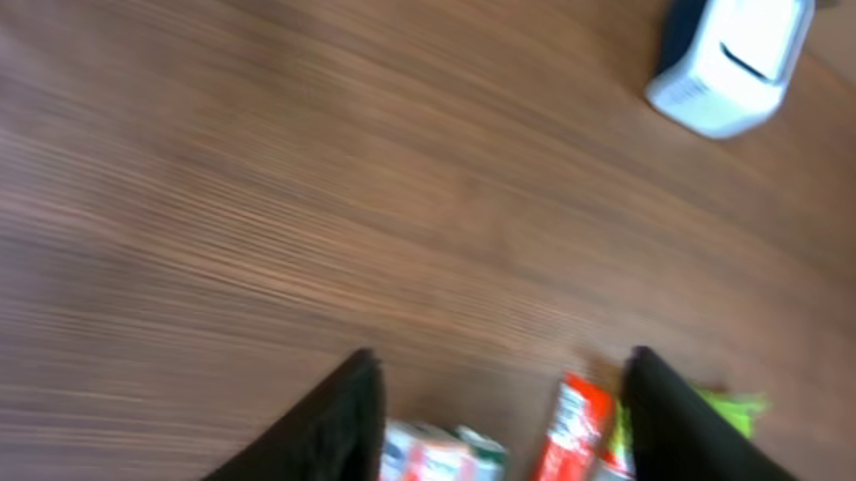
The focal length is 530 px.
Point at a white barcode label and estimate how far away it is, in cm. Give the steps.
Location: (567, 426)
Endpoints: (563, 447), (578, 392)
Apparent size = √((578 − 563)² + (447 − 392)²) = 57 px
Physical size ≈ 3.4 cm
Depth = focal length × physical size ÷ apparent size = 530 × 3.4 ÷ 57 = 31.6 cm
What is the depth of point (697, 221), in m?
0.425
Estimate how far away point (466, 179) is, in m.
0.325
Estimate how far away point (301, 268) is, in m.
0.268
